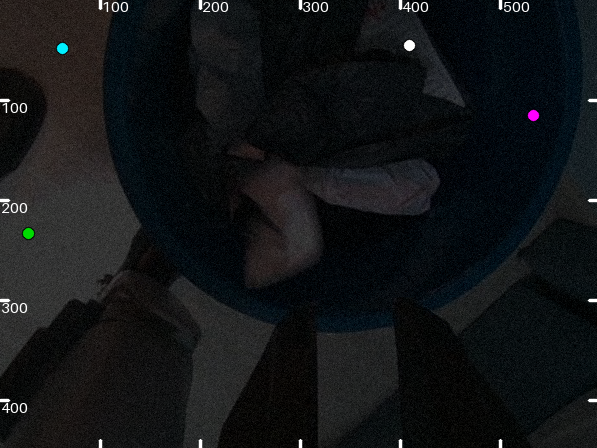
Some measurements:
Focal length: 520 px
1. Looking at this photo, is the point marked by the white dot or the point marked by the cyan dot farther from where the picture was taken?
the point marked by the cyan dot
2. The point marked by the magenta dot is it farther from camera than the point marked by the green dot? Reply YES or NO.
NO
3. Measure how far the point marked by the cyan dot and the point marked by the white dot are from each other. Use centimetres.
35.2 centimetres
